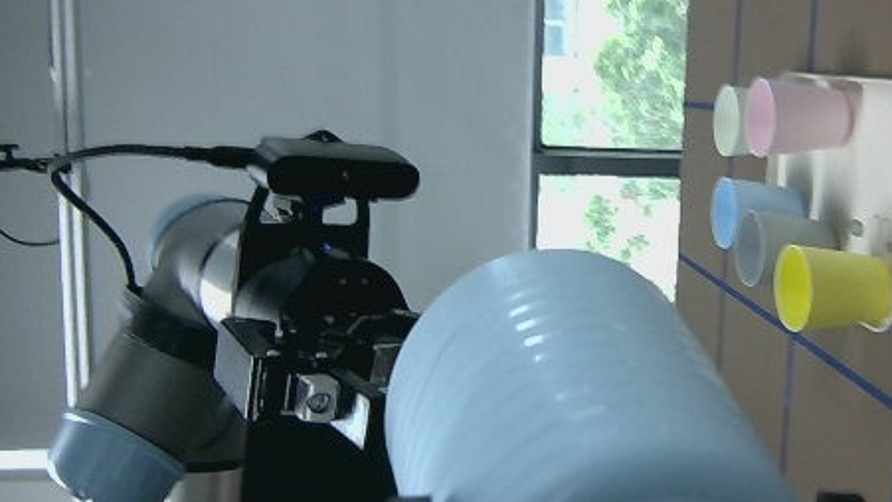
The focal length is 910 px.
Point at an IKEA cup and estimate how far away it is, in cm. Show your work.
Pixel: (792, 113)
Edge pixels: (746, 116), (851, 116)
Apparent size = 851 − 746 = 105 px
Physical size ≈ 9.9 cm
Distance from the camera = focal length × physical size / apparent size = 910 × 9.9 / 105 = 85.8 cm
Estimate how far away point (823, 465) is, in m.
0.94
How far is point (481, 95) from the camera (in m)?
2.39
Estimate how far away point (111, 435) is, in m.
0.52
